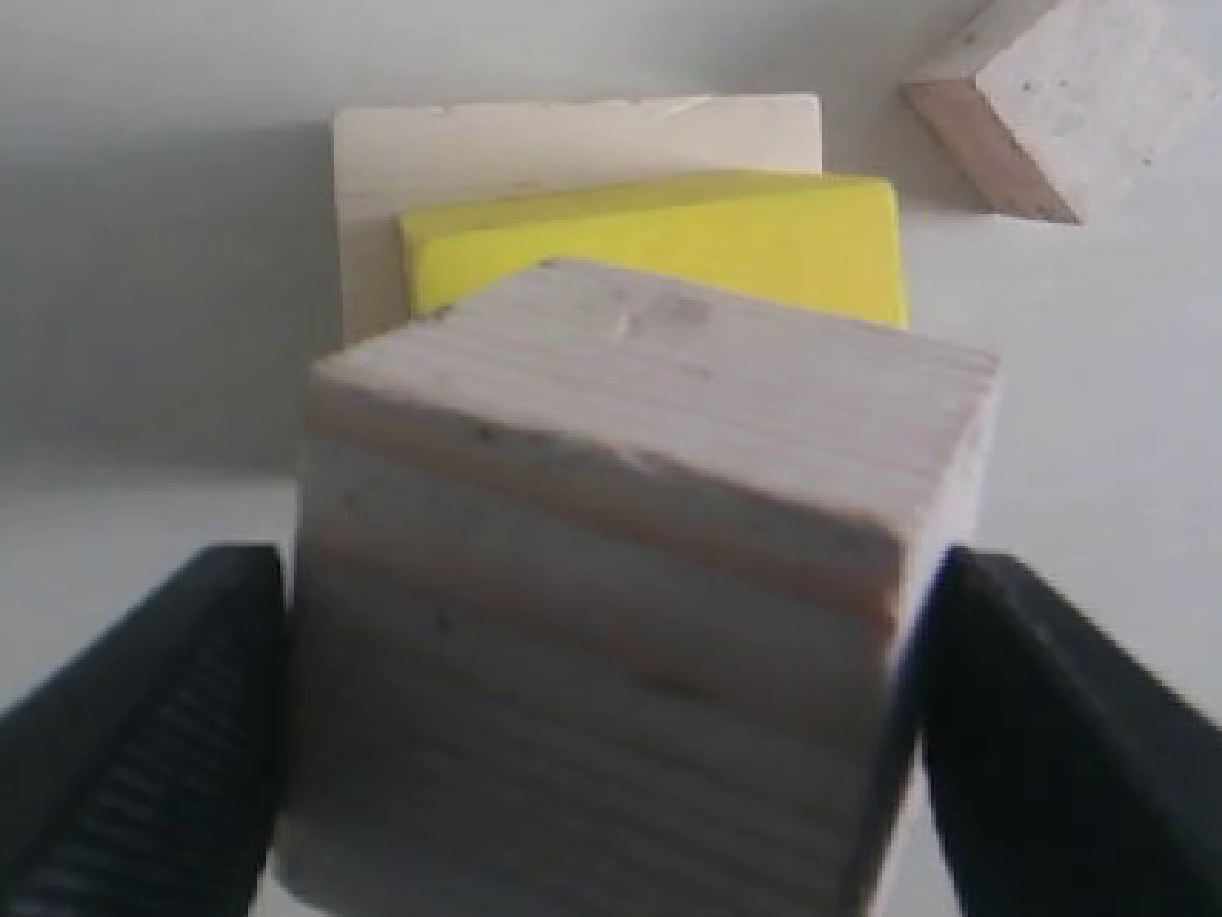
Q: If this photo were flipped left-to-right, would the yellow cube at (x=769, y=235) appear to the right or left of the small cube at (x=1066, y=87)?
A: right
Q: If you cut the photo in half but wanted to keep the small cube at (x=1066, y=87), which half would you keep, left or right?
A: right
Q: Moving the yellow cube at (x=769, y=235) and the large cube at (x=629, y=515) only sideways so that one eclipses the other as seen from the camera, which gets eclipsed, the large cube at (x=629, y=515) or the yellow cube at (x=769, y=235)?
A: the yellow cube
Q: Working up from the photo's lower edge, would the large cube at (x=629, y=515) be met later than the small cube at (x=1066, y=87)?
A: no
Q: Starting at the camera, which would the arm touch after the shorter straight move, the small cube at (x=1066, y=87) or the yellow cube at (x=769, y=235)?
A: the yellow cube
